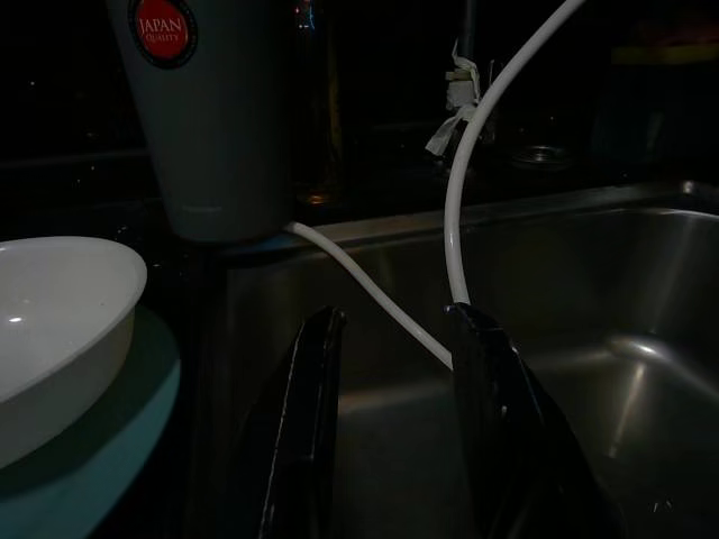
The surface at (62, 322) has a depth from the camera of 0.250 m.
From where the picture was taken, the surface at (700, 314) is about 0.464 m away.
The surface at (288, 304) sits 0.387 m from the camera.
From the viewpoint of this photo, the surface at (125, 311) is 0.193 m away.
